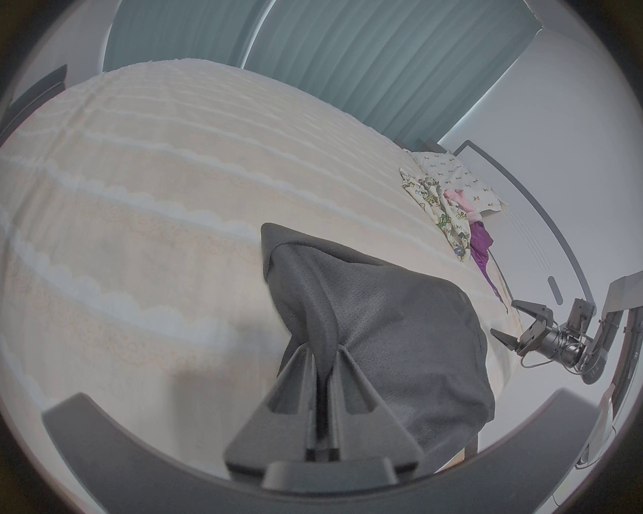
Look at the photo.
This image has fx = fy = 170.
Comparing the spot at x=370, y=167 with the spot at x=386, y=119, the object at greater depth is the spot at x=386, y=119.
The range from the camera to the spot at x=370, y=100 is 1057 mm.
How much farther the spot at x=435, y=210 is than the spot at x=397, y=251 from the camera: 202 mm.
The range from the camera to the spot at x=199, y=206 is 116 mm.
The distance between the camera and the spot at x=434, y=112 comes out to 1088 mm.
